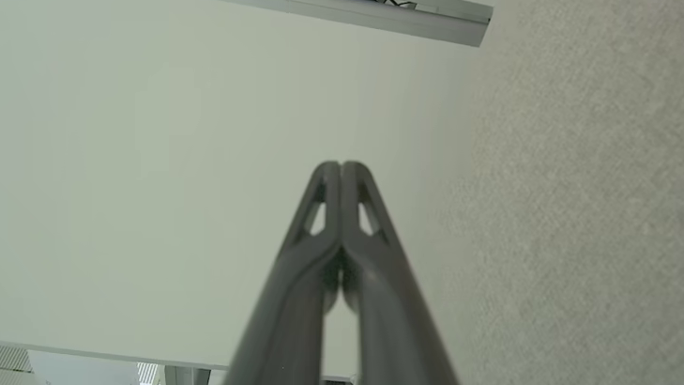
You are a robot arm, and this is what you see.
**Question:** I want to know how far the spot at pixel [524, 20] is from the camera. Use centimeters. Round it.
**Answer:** 30cm

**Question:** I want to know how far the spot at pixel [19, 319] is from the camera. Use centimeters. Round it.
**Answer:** 113cm

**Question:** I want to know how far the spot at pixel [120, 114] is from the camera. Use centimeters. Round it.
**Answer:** 76cm

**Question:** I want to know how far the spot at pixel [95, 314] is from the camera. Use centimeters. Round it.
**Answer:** 111cm

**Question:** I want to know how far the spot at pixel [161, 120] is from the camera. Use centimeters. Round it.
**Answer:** 77cm

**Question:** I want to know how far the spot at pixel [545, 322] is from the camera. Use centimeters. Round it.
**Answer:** 24cm

